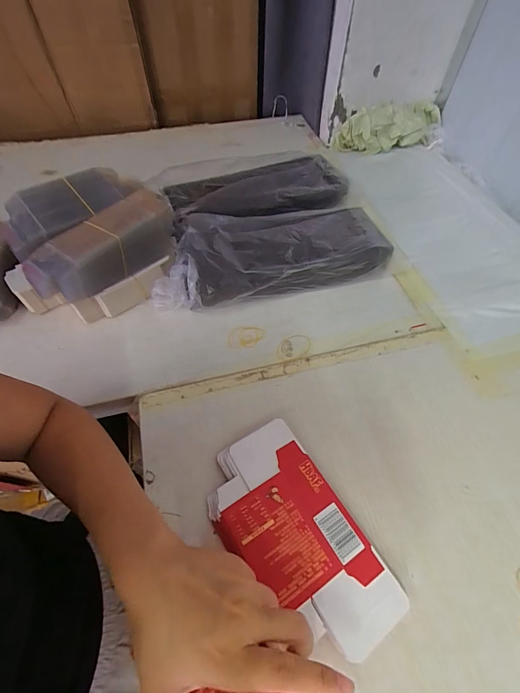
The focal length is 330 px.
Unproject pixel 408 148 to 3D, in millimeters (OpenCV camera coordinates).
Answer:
(325, -434, 719)

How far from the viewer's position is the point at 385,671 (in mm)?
265

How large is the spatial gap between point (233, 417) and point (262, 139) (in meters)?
0.701

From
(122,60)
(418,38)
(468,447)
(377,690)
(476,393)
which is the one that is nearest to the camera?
(377,690)

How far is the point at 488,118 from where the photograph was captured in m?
0.647

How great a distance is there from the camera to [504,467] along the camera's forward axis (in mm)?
350

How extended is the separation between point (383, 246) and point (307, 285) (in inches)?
4.74

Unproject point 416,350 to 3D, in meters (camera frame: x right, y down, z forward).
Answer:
(0.210, 0.006, 0.440)

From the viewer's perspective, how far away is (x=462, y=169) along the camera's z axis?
0.672m

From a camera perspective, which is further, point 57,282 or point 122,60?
point 122,60

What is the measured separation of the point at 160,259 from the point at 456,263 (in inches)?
18.42

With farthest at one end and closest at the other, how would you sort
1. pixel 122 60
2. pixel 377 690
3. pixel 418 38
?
pixel 122 60
pixel 418 38
pixel 377 690

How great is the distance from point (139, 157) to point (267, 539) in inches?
31.59

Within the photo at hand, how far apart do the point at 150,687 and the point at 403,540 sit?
238 millimetres

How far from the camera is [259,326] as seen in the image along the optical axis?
1.508 feet

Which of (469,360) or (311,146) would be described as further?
(311,146)

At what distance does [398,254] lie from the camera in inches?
19.74

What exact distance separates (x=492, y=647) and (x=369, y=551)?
4.59 inches

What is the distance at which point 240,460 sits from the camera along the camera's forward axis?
342mm

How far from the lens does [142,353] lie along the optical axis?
0.437 meters

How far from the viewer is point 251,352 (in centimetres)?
43.7

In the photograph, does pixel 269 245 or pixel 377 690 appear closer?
pixel 377 690

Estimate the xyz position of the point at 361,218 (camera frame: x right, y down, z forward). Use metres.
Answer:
(0.156, -0.198, 0.507)
